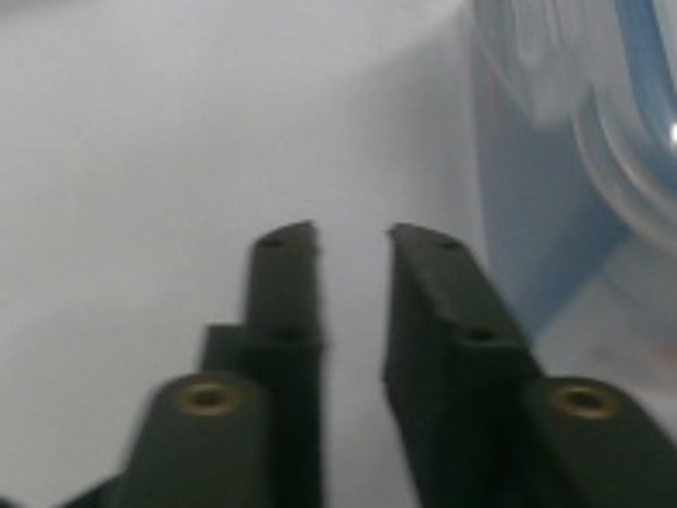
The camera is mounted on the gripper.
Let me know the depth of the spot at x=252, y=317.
0.089 m
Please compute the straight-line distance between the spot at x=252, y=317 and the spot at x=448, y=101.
0.105 m
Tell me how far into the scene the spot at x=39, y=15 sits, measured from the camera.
0.175 m
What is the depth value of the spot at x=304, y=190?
0.159 m
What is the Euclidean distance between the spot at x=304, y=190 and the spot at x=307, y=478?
0.084 m
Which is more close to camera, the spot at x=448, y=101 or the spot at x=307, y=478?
The spot at x=307, y=478
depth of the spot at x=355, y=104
0.174 m
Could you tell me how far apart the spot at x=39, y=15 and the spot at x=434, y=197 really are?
0.101 m
